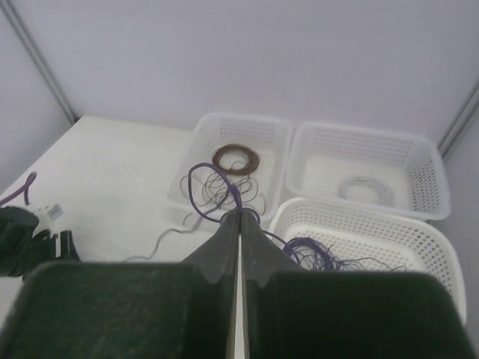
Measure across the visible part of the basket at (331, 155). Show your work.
Actual size ~ 35.5 cm
Edge pixels: (291, 153), (446, 183)
Size in pixels = sqrt((446 - 291)**2 + (183 - 153)**2) = 158 px
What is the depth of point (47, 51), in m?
0.90
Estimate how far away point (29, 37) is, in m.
0.87
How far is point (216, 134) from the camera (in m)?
0.89
